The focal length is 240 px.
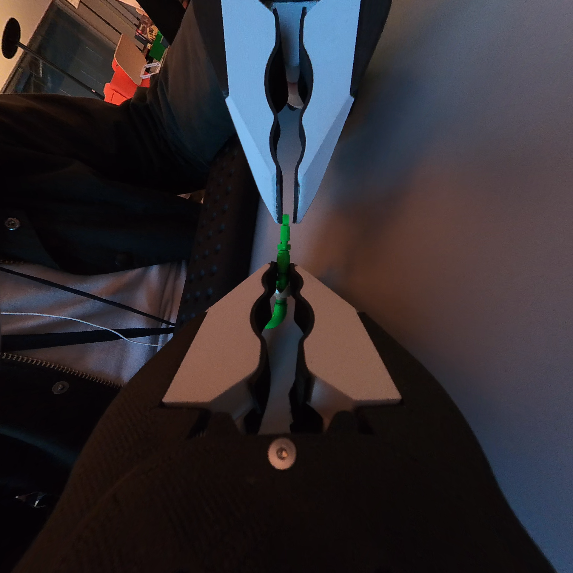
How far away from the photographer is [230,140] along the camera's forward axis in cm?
27.5

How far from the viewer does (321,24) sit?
0.357ft

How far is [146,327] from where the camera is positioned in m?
0.30

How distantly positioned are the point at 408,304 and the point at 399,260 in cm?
2.3

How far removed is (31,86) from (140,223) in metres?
6.17

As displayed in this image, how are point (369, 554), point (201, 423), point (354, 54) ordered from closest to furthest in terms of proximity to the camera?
point (369, 554), point (201, 423), point (354, 54)

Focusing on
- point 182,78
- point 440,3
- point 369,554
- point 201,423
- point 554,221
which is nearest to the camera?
point 369,554

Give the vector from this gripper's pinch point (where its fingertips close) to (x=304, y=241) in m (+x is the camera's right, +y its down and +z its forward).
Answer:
(0.015, -0.019, 0.019)

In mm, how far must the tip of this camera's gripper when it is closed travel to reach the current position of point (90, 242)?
264

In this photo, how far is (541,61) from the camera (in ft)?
0.32

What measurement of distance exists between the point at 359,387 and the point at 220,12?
0.550ft

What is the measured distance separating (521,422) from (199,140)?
1.156ft

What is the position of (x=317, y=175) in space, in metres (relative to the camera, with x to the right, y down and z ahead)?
(0.016, -0.058, 0.126)

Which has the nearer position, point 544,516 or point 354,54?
point 544,516

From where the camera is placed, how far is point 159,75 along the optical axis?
0.28 m

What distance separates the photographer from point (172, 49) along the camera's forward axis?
9.71 inches

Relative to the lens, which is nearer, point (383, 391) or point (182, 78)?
point (383, 391)

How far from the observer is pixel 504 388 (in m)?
0.08

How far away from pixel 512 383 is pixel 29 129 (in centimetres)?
45.5

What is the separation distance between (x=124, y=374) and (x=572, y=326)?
0.36 metres

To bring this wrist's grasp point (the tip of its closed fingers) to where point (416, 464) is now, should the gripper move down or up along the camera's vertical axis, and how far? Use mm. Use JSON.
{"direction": "down", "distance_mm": 49}

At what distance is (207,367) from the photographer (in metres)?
0.07

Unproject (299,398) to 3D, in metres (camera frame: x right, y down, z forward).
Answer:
(0.007, 0.062, 0.133)

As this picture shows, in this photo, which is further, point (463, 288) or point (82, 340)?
point (82, 340)

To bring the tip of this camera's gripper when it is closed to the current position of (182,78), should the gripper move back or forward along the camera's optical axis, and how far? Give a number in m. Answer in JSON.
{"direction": "forward", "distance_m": 0.096}

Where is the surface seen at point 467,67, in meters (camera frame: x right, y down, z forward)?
(0.090, -0.109, 0.120)

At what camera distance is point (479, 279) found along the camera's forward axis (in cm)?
9.4
